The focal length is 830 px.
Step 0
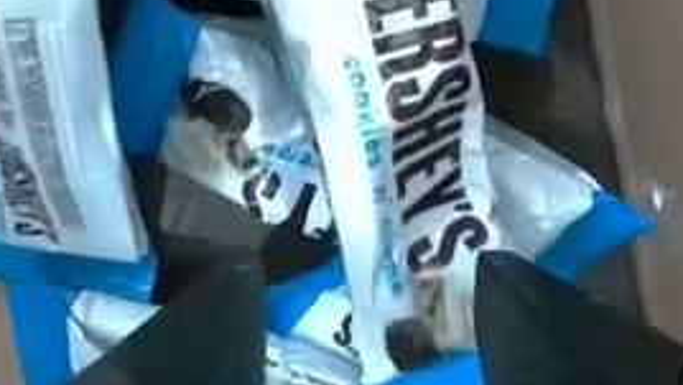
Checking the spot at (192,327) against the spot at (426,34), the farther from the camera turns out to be the spot at (426,34).
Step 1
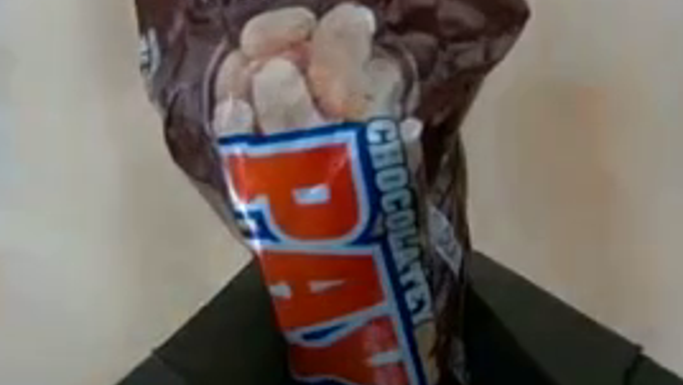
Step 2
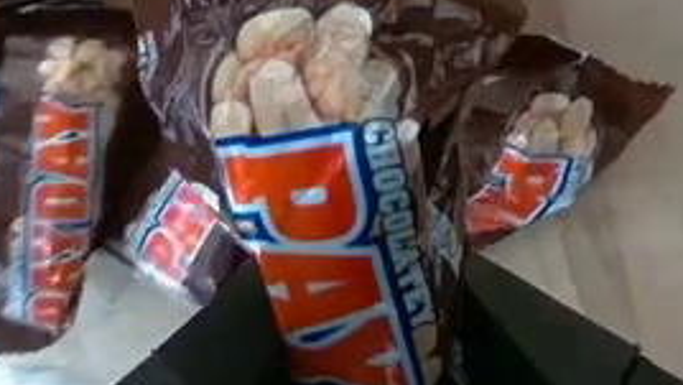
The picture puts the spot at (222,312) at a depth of 3 inches.
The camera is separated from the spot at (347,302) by 3 inches.
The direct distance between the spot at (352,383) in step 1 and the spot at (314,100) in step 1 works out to 1 inch.
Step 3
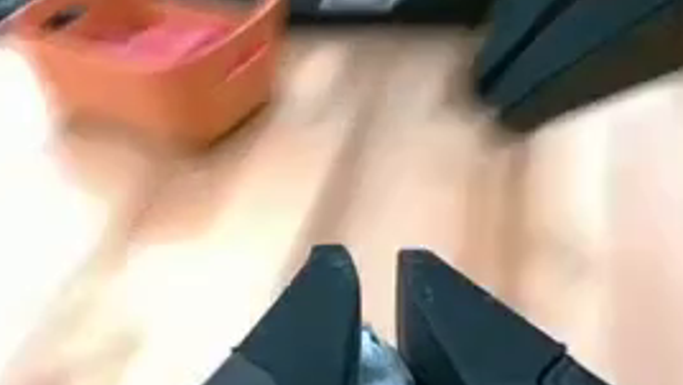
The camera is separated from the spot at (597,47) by 5 inches.
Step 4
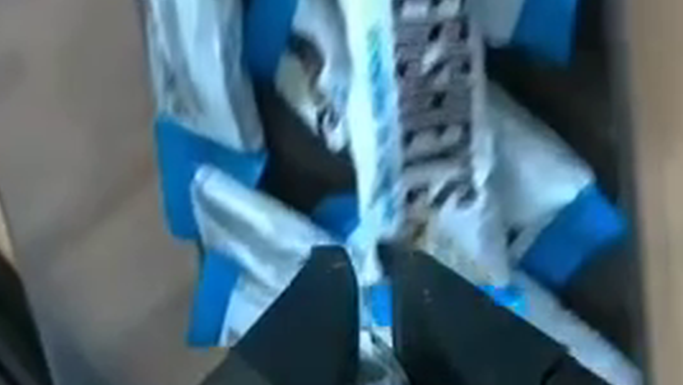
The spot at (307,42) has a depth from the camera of 7 inches.
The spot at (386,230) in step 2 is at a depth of 3 inches.
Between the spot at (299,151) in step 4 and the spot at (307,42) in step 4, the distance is 1 inch.
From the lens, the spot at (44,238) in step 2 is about 7 inches away.
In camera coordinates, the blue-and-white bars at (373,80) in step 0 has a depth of 5 inches.
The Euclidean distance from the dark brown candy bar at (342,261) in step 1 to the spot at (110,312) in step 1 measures 8 inches.
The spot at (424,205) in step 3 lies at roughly 15 inches from the camera.
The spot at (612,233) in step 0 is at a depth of 6 inches.
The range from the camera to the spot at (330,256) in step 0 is 6 inches.
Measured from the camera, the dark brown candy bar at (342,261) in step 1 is 3 inches away.
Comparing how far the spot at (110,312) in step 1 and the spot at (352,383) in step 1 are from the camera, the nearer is the spot at (352,383) in step 1.
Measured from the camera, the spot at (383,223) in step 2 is 3 inches away.
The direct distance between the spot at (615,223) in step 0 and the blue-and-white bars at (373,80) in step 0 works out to 2 inches.
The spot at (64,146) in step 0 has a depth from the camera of 5 inches.
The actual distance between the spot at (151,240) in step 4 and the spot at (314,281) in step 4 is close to 6 inches.
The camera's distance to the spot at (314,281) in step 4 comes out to 4 inches.
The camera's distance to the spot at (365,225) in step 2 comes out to 3 inches.
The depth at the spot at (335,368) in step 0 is 6 inches.
